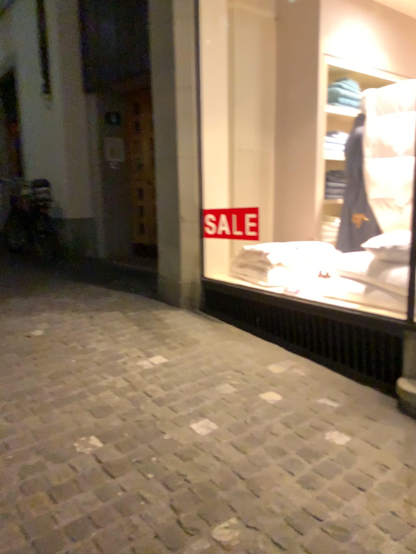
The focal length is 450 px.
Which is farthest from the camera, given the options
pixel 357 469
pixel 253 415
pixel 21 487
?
pixel 253 415

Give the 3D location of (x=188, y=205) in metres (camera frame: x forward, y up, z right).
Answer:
(3.91, 0.56, -0.16)

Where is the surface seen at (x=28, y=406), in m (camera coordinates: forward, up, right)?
(2.31, -0.69, -0.91)

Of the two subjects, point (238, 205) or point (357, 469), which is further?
point (238, 205)

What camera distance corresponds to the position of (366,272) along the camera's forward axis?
286 cm

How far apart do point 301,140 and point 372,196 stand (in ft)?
3.14

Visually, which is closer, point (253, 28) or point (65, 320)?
point (65, 320)

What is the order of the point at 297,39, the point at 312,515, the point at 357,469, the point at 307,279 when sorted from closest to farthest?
the point at 312,515
the point at 357,469
the point at 307,279
the point at 297,39

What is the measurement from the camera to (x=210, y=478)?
181 centimetres

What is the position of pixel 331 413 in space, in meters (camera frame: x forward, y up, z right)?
(2.29, -0.72, 0.63)

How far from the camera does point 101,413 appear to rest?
2.25m

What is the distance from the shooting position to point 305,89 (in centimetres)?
405

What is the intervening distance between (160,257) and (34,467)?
227cm

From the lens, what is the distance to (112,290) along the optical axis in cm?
451

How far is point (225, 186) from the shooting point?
13.2ft

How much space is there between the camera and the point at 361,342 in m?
2.70

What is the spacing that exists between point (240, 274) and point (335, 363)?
102 cm

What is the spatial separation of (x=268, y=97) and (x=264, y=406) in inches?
123

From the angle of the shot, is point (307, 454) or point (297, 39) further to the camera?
point (297, 39)

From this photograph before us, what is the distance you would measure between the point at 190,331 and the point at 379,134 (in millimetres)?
2028

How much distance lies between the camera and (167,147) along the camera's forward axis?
3723 mm

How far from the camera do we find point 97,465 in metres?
1.87

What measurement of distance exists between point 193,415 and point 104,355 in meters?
0.94
